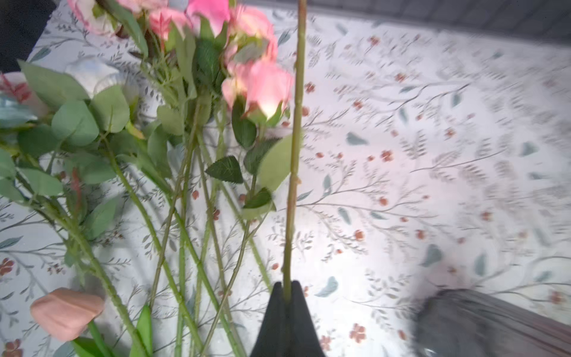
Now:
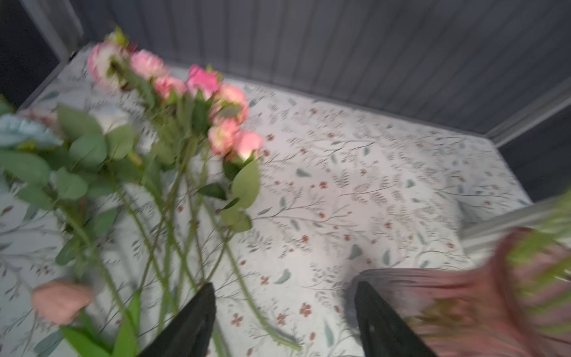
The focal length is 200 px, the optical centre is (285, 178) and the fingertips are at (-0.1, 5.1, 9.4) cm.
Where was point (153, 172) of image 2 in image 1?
[154, 150]
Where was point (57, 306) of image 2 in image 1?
[59, 325]
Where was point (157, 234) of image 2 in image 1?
[166, 230]
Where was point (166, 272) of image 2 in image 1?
[181, 276]
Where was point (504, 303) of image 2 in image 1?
out of view
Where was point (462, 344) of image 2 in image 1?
out of view
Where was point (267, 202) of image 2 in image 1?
[305, 184]
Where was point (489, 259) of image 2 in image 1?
out of view
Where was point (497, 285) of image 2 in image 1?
out of view
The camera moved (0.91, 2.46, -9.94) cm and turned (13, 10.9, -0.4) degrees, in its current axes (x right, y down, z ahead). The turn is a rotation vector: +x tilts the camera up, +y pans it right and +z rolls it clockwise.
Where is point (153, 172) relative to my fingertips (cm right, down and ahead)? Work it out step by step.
In image 1: (154, 150)
Lens distortion: small
Without the rotation = (154, 150) rotated by (-13, -10.9, 0.4) degrees = (92, 194)
Disparity in x = 92 - 153 = -61 px
Pixels from centre = 92 - 285 = -193 px
Depth = (focal length × move right - pixels from centre × move ahead) / disparity = (200 × 0.91 - (-193) × (-9.94)) / (-61) = (182 - 1918.42) / (-61) = -1736.42 / (-61) = 28.5 cm
Right of the camera = (x - centre x) × depth / focal length = (153 - 285) × 28.5 / 200 = -18.8 cm
Down from the camera = (y - centre y) × depth / focal length = (172 - 178) × 28.5 / 200 = -0.9 cm
From the fingertips = (right, down, depth) - fingertips = (-18.8, -0.9, 28.5) - (-0.1, 5.1, 9.4) = (-18.7, -6.0, 19.1) cm
Between the fingers? no
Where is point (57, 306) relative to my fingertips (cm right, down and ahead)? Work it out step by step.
In image 1: (59, 325)
Lens distortion: small
Without the rotation = (59, 325) rotated by (-13, -10.9, 0.4) degrees = (-158, 490)
Disparity in x = -158 - 57 = -215 px
Pixels from centre = -158 - 285 = -443 px
Depth = (focal length × move right - pixels from centre × move ahead) / disparity = (200 × 0.91 - (-443) × (-9.94)) / (-215) = (182 - 4403.42) / (-215) = -4221.42 / (-215) = 19.6 cm
Right of the camera ≈ -22.4 cm
Down from the camera ≈ 11.7 cm
From the fingertips = (right, down, depth) - fingertips = (-22.4, 11.7, 19.6) - (-0.1, 5.1, 9.4) = (-22.3, 6.6, 10.2) cm
Between the fingers? no
